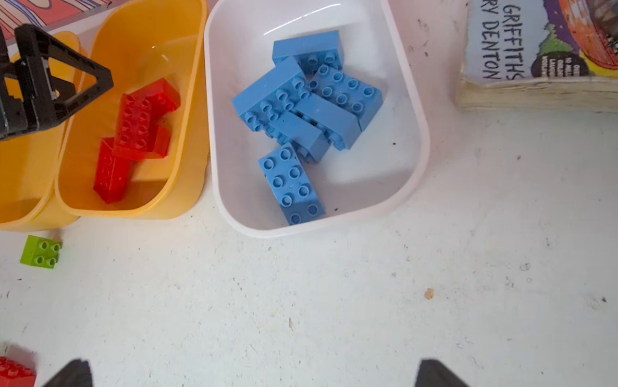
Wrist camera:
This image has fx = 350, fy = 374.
Please tell me the depth of the small green brick located at 41,251 as seen from the camera.
A) 175 mm B) 367 mm C) 253 mm D) 121 mm
B
The book located at 553,30 vs point 128,24, which is nearer the lens?
A) point 128,24 B) the book located at 553,30
B
What's the straight distance from the book located at 553,30 over to the small green brick located at 41,251?
A) 526 mm B) 290 mm
A
